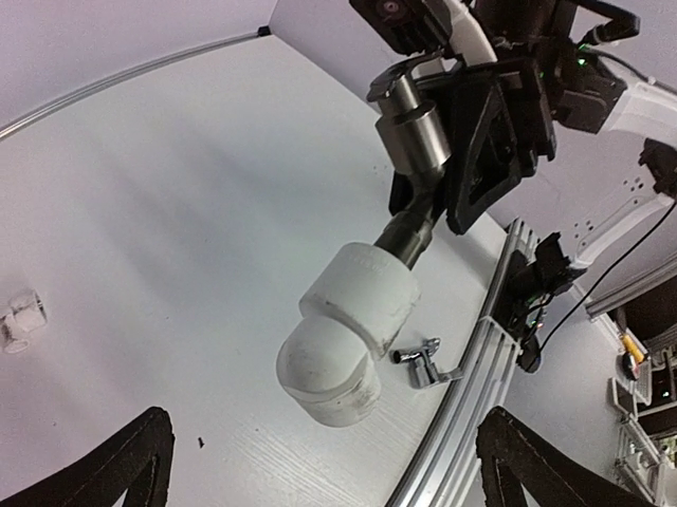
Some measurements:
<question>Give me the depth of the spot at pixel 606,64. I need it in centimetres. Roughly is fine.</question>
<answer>19 centimetres</answer>
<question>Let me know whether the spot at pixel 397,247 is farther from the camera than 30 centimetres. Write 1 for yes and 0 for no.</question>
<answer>0</answer>
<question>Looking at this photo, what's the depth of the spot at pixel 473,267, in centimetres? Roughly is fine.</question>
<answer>61 centimetres</answer>
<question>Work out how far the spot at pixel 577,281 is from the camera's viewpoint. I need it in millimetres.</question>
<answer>708 millimetres</answer>
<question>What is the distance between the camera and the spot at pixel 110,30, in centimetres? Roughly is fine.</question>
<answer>43 centimetres</answer>
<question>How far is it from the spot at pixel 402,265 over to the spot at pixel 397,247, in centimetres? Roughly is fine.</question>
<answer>2 centimetres</answer>
